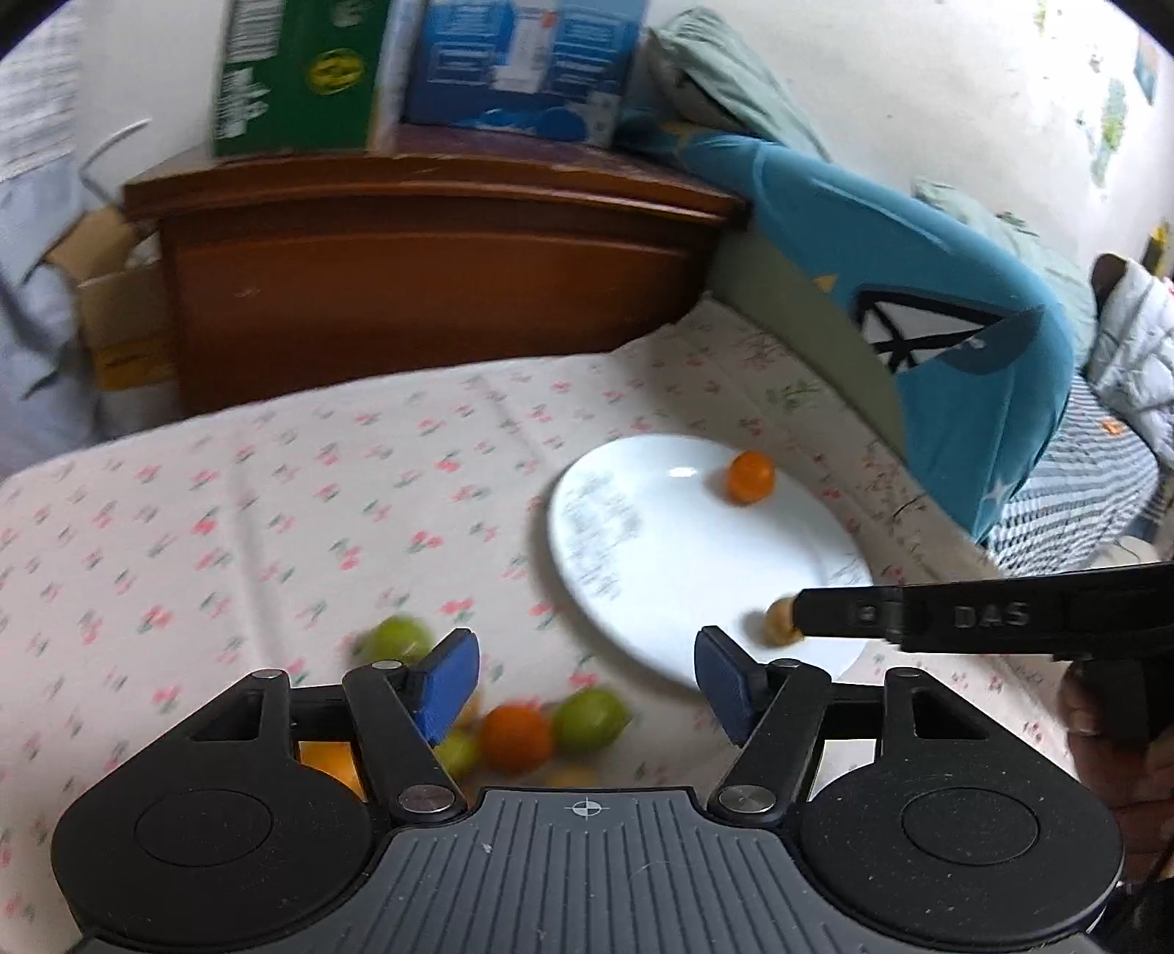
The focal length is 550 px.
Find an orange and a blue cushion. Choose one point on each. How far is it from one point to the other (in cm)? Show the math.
Orange: at (750, 475), depth ~ 36.0 cm
Blue cushion: at (954, 346), depth ~ 27.0 cm
Offset in the image plane ~ 13.8 cm
Depth offset = 36.0 - 27.0 = 9.0 cm
Total distance = sqrt(offset in the image plane**2 + depth offset**2) = sqrt(13.8**2 + 9.0**2) = 16.5 cm
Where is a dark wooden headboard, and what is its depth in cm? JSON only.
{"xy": [426, 294], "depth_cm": 38.6}
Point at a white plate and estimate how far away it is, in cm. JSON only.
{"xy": [683, 558], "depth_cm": 31.9}
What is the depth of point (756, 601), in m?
0.304
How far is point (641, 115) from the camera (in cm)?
56.4
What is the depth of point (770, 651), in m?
0.276
